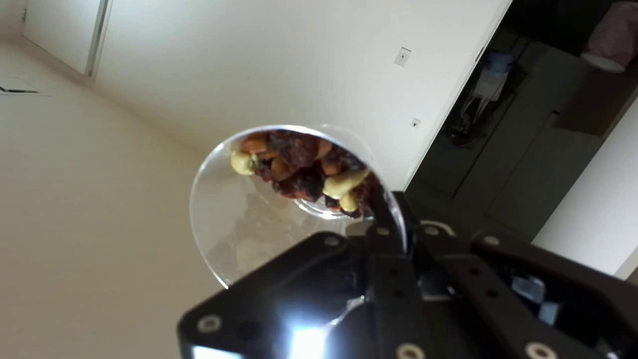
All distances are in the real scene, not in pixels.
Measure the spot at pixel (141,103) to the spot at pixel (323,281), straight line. roughly 9.8 feet
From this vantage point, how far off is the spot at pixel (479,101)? 10.1 feet.
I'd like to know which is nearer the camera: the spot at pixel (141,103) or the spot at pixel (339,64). I'd say the spot at pixel (339,64).
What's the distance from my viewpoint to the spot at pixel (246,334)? Maybe 0.3 feet.
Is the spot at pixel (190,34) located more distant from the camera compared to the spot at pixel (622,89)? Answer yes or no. No
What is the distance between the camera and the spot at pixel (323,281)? That's 0.4 feet.
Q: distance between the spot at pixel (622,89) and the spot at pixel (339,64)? Around 7.6 feet, point to point.
